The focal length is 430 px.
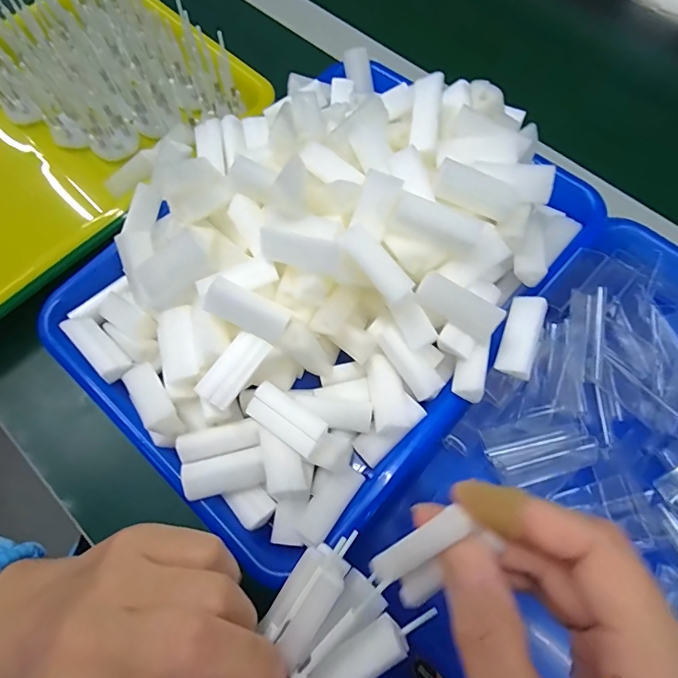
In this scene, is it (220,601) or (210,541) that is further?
(210,541)

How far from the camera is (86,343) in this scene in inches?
10.68

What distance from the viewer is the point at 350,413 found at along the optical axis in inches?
10.27

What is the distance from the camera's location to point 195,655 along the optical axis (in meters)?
0.14

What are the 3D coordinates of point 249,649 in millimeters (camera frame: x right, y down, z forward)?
(-31, 107, 149)

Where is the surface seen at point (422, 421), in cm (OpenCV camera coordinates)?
(4.8, 4.8, 25.0)

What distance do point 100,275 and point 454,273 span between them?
23.7 cm

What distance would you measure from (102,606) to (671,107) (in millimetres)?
1447

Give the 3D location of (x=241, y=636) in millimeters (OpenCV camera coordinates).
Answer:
(-34, 103, 149)

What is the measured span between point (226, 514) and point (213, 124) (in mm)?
253

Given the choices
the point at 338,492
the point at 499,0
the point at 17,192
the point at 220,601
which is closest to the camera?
the point at 220,601

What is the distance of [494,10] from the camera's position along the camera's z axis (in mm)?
1556

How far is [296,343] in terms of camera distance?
0.765 feet

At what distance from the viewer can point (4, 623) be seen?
19.2cm

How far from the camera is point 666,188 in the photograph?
1.08 m

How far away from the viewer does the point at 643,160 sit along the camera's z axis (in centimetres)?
112.6

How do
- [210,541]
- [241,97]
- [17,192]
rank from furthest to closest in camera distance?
[17,192]
[241,97]
[210,541]

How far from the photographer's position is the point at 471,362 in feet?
0.79

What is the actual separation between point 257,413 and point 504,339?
14.8 cm

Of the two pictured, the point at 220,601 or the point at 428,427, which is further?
the point at 428,427

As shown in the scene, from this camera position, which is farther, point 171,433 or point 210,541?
point 171,433

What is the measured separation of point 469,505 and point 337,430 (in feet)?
0.38
